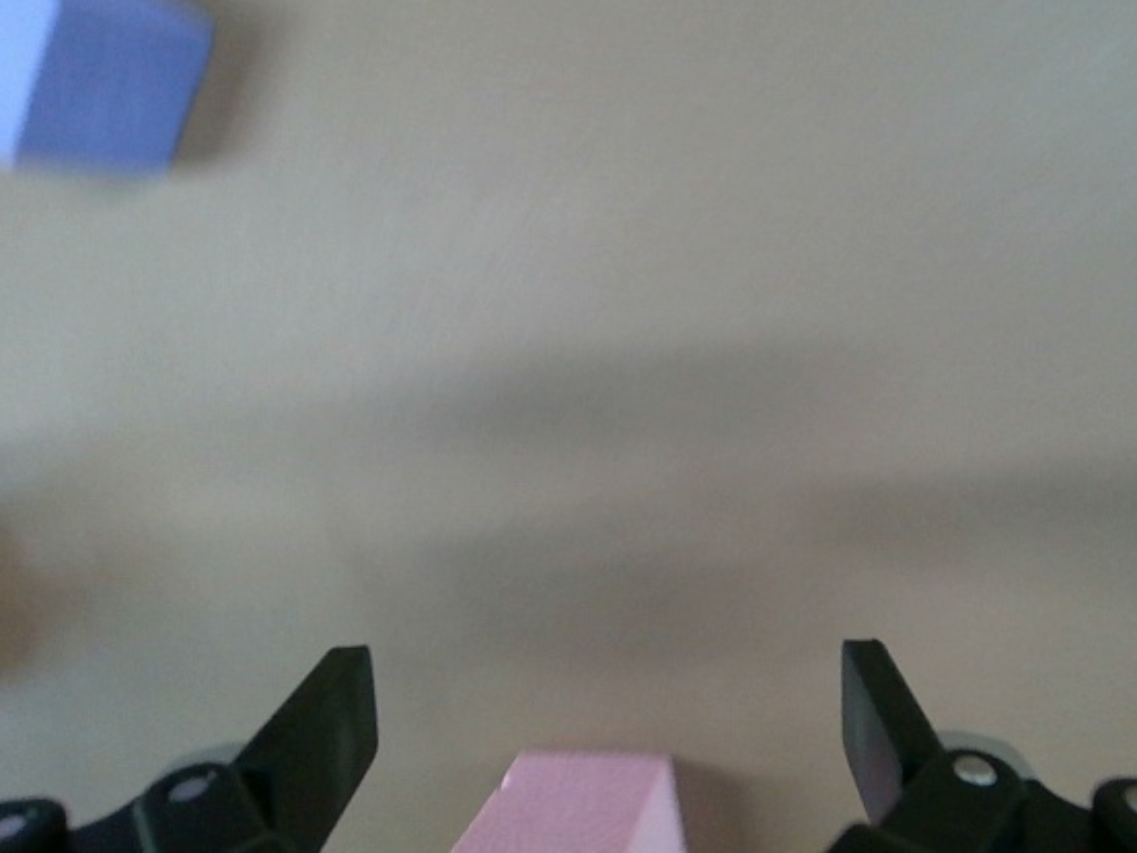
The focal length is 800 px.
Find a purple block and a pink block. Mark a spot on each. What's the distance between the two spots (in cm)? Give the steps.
Purple block: pixel (103, 52), depth ≈ 25.2 cm
Pink block: pixel (560, 802), depth ≈ 27.2 cm
Difference in the image plane ≈ 28.9 cm
Depth difference = 27.2 - 25.2 = 2.0 cm
Straight-line distance = sqrt(difference in the image plane^2 + depth difference^2) = sqrt(28.9^2 + 2.0^2) = 29.0 cm
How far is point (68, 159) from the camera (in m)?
0.261
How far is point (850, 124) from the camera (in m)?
0.239
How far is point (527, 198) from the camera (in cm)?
27.1
